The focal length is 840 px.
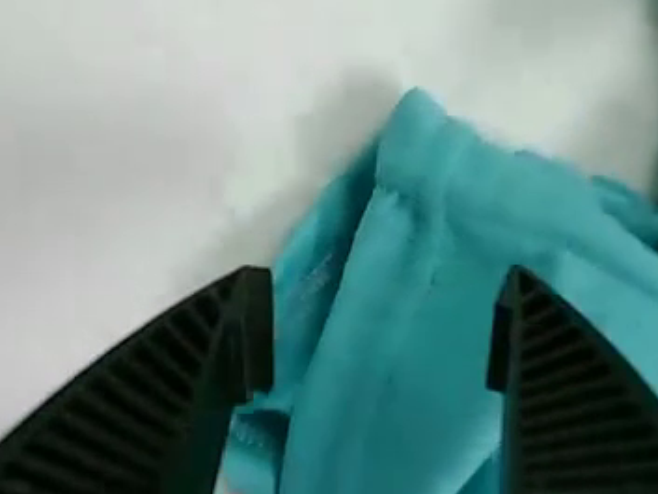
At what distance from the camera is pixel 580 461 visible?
0.092 m

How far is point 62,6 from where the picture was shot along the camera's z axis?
0.191 meters

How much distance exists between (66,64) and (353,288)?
0.085m

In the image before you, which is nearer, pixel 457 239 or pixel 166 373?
pixel 166 373

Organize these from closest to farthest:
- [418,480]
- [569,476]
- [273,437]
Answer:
[569,476], [418,480], [273,437]

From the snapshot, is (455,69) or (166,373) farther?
(455,69)

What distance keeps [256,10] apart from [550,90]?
0.230ft

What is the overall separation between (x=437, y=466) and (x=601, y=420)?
80mm

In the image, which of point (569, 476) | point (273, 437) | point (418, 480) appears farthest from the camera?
point (273, 437)

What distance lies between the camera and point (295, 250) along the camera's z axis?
198 mm

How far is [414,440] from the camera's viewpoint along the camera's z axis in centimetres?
17.8

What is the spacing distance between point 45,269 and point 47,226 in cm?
1.1

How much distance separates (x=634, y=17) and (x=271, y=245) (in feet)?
0.324

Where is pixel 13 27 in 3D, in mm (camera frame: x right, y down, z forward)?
(-74, -52, 193)

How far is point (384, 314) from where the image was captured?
0.186 meters

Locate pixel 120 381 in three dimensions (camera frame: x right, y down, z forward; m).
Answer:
(-0.026, 0.016, 0.105)

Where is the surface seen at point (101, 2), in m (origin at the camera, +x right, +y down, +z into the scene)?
(-0.053, -0.057, 0.191)

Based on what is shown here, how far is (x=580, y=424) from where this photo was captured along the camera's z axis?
9.8cm

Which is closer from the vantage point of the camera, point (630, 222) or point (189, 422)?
point (189, 422)

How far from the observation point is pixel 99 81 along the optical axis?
196mm

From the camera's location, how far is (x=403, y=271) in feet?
0.612

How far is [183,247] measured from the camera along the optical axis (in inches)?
8.10

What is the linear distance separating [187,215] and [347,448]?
2.60 inches
